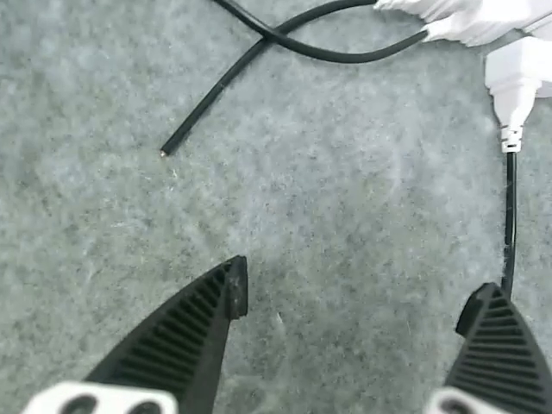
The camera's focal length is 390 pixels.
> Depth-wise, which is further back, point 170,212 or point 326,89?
Point 326,89.
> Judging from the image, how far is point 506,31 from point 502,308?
Roughly 18.2 cm.
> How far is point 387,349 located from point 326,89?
Roughly 12.7 cm.
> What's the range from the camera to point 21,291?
Roughly 13.5 cm.
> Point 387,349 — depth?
Roughly 18.5 cm.
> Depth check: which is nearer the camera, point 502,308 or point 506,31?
Point 502,308.
